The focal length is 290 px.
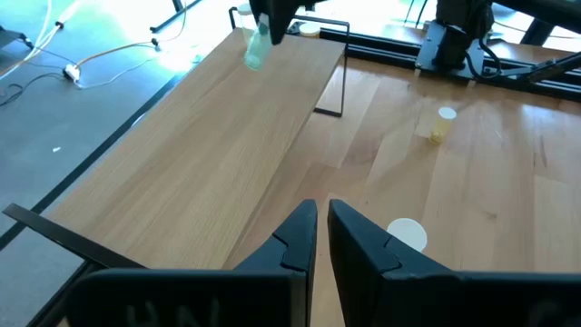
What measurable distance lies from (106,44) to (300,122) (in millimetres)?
2582

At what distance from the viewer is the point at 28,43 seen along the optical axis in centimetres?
222.4

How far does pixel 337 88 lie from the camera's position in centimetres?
61.5

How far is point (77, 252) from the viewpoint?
0.781ft

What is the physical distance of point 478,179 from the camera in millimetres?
457

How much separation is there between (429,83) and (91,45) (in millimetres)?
2618

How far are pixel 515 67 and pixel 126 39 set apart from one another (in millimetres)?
2601

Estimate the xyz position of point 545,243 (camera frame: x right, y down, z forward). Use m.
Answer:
(0.336, 0.104, 0.387)

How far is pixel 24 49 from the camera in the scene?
7.443ft

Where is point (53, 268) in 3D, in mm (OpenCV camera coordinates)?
(-1013, 433, 1228)

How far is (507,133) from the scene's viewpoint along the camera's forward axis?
51.2 cm

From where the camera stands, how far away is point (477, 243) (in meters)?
0.393

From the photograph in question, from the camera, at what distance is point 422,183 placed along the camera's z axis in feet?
1.508

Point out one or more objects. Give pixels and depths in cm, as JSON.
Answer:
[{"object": "shelf board", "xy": [227, 136], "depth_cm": 34.5}]

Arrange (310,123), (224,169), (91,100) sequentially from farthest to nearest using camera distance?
(91,100) → (310,123) → (224,169)

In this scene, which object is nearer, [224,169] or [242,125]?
[224,169]

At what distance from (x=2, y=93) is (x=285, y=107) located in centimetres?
255.5

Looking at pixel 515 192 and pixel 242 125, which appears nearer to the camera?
pixel 242 125
